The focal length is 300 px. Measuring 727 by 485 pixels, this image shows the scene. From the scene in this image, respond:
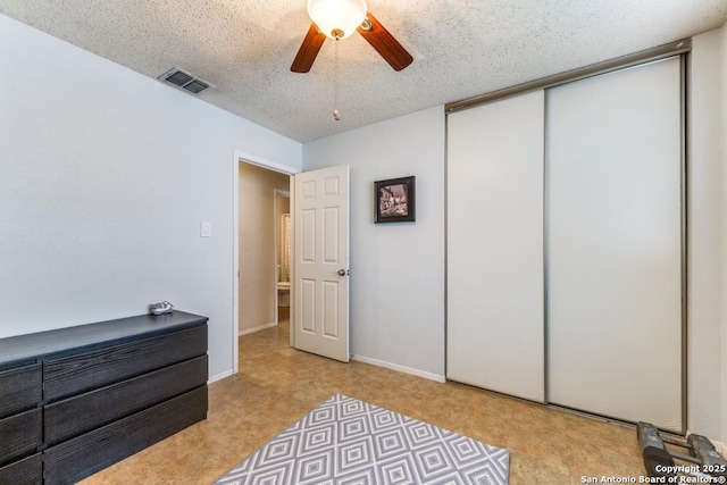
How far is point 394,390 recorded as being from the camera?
2.57 m

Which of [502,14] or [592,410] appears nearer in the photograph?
[502,14]

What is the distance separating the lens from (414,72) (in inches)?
86.7

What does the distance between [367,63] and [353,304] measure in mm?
2287

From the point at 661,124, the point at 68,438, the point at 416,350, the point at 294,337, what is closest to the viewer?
the point at 68,438

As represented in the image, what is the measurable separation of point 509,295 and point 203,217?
268 cm

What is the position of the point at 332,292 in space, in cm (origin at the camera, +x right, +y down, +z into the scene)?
(-34, 54, 325)

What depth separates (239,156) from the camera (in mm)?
2930

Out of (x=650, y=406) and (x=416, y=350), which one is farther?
(x=416, y=350)

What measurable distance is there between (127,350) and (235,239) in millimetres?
1348

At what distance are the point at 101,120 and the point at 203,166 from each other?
0.72m

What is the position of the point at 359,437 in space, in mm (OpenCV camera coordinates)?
(-25, 1249, 1909)

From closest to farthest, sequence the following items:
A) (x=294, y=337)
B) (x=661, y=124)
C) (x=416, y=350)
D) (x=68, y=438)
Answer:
(x=68, y=438) → (x=661, y=124) → (x=416, y=350) → (x=294, y=337)

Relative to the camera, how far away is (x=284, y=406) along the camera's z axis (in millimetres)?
2293

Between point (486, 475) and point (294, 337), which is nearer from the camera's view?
point (486, 475)

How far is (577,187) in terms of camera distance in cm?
219

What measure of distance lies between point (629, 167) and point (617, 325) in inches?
42.6

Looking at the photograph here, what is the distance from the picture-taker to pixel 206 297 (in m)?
2.65

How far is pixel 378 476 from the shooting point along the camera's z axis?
1594mm

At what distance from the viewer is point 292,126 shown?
3170mm

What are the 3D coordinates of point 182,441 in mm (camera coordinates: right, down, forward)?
(-1139, 1250, 1878)

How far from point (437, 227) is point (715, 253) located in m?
1.72

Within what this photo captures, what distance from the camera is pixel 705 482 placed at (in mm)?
1523
